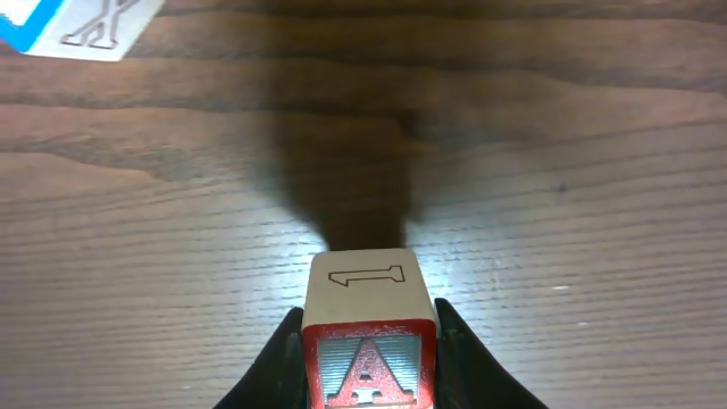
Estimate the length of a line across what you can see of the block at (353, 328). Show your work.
Actual size ≈ 3.0 cm
Edges: (302, 329), (435, 328)
Size in pixels = √((435 - 302)² + (329 - 328)²) = 133 px
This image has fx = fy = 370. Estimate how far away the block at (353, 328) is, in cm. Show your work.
Depth = focal length × actual size / size in pixels = 370 × 3.0 / 133 = 8.3 cm
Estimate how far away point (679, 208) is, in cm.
11.5
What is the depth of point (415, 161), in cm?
11.4
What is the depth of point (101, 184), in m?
0.12
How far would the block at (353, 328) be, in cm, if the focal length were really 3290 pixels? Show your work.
Depth = focal length × actual size / size in pixels = 3290 × 3.0 / 133 = 74.2 cm
